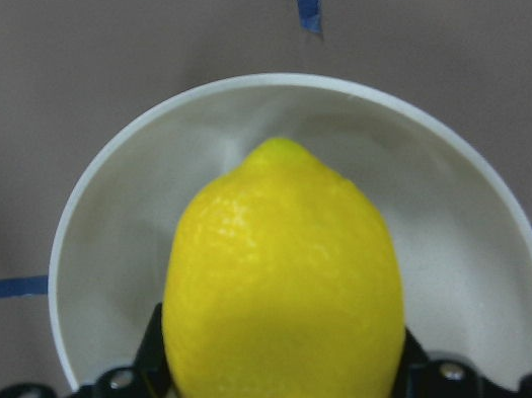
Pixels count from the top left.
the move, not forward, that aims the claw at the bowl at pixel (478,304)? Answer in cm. 8 cm to the right and 0 cm up
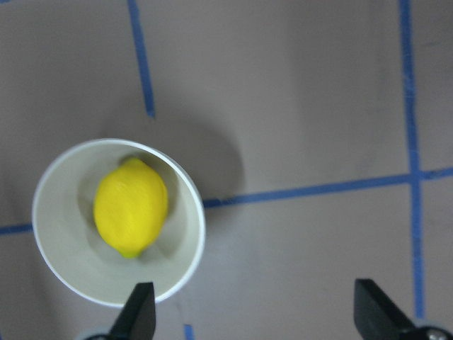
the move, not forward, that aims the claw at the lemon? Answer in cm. 10 cm to the left and 1 cm up
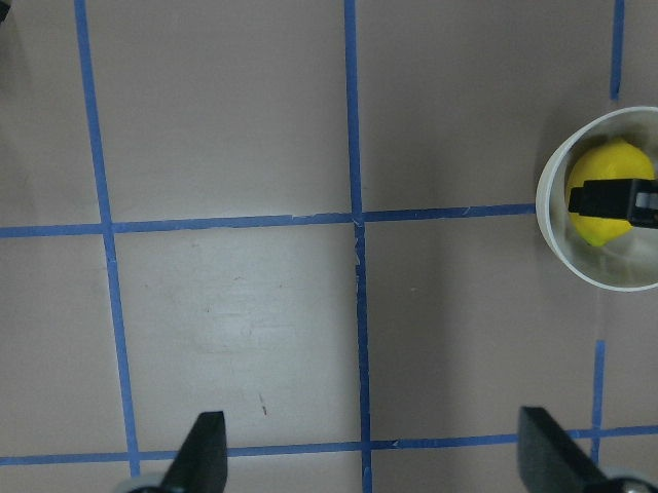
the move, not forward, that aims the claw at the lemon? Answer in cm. 22 cm to the right and 10 cm up
